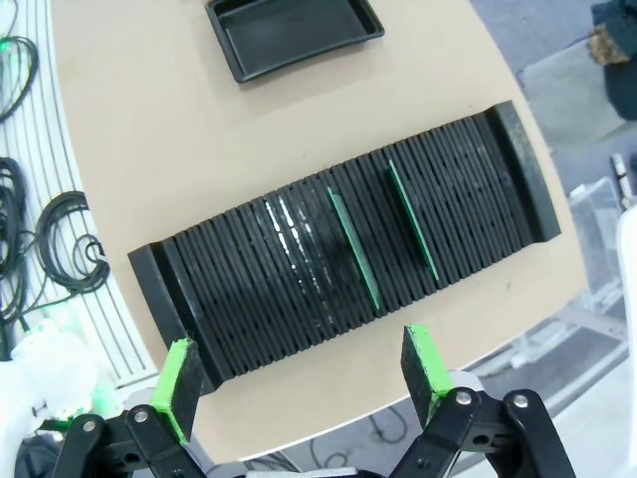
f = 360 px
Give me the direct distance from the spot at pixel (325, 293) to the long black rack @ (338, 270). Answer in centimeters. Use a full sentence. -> Measured point to point, the spot at pixel (325, 293) and the long black rack @ (338, 270) are 3 centimeters apart.
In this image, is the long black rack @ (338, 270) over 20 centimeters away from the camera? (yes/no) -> Yes.
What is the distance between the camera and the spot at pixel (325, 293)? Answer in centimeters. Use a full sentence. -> The distance between the lens and the spot at pixel (325, 293) is 39 centimeters.
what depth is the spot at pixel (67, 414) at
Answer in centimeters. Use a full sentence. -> The range from the camera to the spot at pixel (67, 414) is 45 centimeters.
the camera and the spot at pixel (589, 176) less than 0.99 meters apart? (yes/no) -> No.
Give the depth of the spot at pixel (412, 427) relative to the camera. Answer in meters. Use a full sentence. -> Relative to the camera, the spot at pixel (412, 427) sits at a depth of 1.32 meters.
